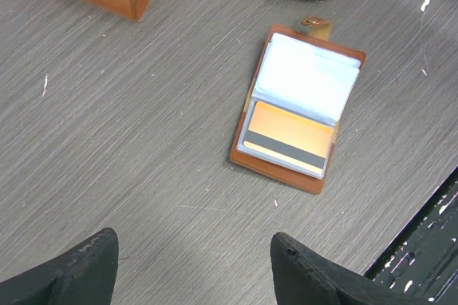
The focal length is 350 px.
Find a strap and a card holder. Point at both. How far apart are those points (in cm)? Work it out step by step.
Strap: at (319, 25), depth ≈ 35.5 cm
Card holder: at (286, 153), depth ≈ 34.8 cm
Difference across the image ≈ 13.9 cm
Depth difference = 35.5 - 34.8 = 0.7 cm
Distance = sqrt(difference across the image^2 + depth difference^2) = sqrt(13.9^2 + 0.7^2) = 13.9 cm
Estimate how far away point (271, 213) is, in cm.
35.3
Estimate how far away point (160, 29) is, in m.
0.377
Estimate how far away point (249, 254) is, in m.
0.346
